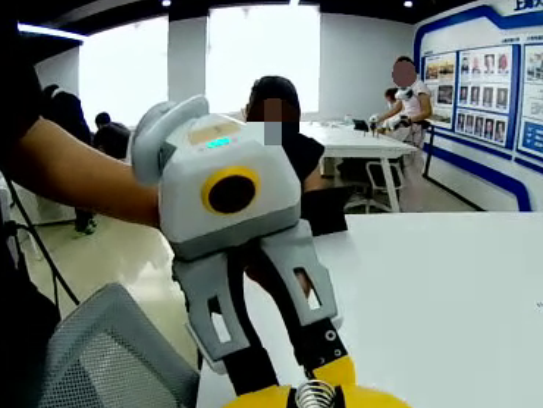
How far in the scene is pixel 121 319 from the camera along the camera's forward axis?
29.5 centimetres

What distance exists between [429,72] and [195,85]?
3444 mm

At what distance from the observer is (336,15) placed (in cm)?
405.5

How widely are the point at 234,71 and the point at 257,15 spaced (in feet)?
3.150

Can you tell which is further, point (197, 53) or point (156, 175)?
point (197, 53)

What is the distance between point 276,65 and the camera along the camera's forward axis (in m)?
4.343

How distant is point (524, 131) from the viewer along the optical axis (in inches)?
80.71

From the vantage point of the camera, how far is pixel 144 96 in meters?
4.457

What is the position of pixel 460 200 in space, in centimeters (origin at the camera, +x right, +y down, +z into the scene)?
(226.1, -9.8, 325.5)

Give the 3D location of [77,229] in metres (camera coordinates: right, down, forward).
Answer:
(-2.142, 0.206, 2.904)

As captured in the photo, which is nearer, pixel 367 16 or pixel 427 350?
pixel 427 350

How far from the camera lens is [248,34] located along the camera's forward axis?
4.205m

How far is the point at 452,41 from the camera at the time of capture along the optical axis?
10.009 feet

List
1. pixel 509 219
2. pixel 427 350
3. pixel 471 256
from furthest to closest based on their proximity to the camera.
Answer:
pixel 509 219 > pixel 471 256 > pixel 427 350

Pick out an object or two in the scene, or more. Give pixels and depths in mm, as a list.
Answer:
- spring [314, 402]: 100 mm

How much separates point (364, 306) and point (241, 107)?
4.453 metres

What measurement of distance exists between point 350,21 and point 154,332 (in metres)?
4.953

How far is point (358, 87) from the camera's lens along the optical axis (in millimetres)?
4374
